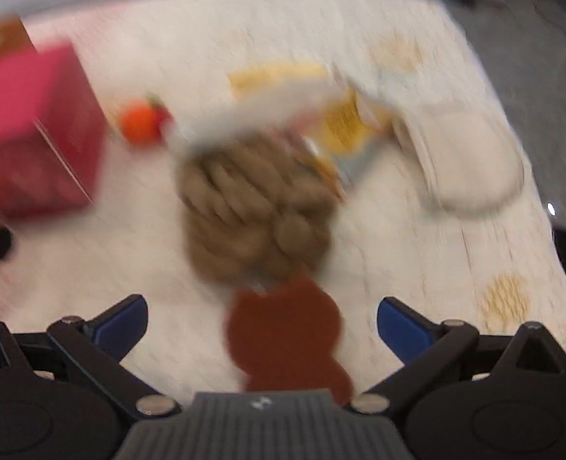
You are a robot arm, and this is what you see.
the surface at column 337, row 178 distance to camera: 317 mm
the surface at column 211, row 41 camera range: 454 mm
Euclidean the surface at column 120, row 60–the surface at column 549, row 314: 608 mm
